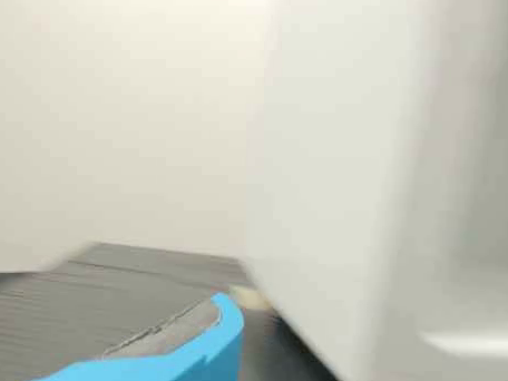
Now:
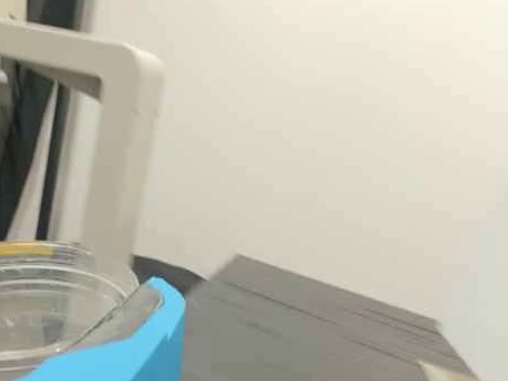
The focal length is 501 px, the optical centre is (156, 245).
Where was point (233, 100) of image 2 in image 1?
[66, 109]
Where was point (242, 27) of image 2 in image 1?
[59, 42]
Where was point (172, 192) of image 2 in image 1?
[29, 204]
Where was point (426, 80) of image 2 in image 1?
[223, 65]
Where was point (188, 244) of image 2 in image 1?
[56, 250]
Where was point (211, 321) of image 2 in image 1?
[42, 290]
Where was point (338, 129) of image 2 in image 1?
[162, 119]
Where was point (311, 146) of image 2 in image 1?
[144, 138]
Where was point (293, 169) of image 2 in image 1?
[133, 162]
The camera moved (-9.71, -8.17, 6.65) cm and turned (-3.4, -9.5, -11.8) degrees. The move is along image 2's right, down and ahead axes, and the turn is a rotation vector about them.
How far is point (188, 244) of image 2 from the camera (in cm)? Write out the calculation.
Match in image 1: (56, 250)
Lens distortion: small
With the camera's turn undone = (56, 250) rotated by (3.4, 9.5, 11.8) degrees = (144, 209)
Disparity in x = 144 − 188 = -44 px
Pixels from centre = 144 − 156 = -12 px
Depth = (focal length × move right − pixels from centre × move ahead) ÷ disparity = (501 × (-9.71) − (-12) × 6.65) ÷ (-44) = (-4864.71 − (-79.8)) ÷ (-44) = -4784.91 ÷ (-44) = 108.7 cm
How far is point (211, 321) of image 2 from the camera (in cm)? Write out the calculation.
Match in image 1: (42, 290)
Lens distortion: small
With the camera's turn undone = (42, 290) rotated by (3.4, 9.5, 11.8) degrees = (123, 244)
Disparity in x = 123 − 211 = -88 px
Pixels from centre = 123 − 156 = -33 px
Depth = (focal length × move right − pixels from centre × move ahead) ÷ disparity = (501 × (-9.71) − (-33) × 6.65) ÷ (-88) = (-4864.71 − (-219.45)) ÷ (-88) = -4645.26 ÷ (-88) = 52.8 cm
